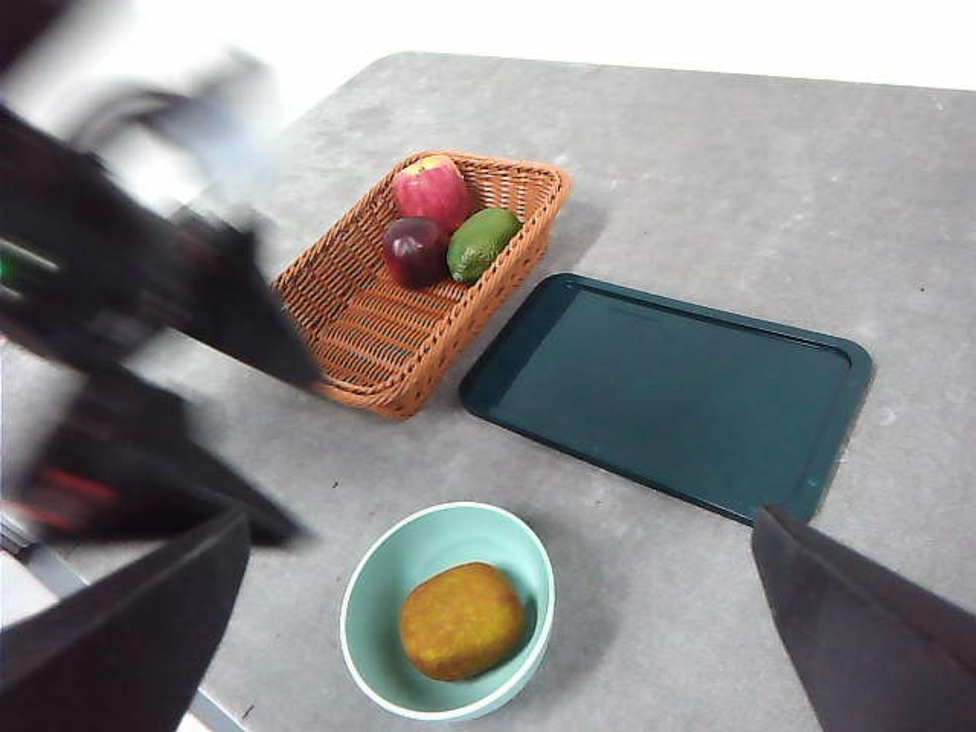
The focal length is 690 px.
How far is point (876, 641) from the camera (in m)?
0.088
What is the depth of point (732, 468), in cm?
44.8
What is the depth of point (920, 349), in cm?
47.9
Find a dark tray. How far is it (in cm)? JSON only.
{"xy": [670, 388], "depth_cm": 50.2}
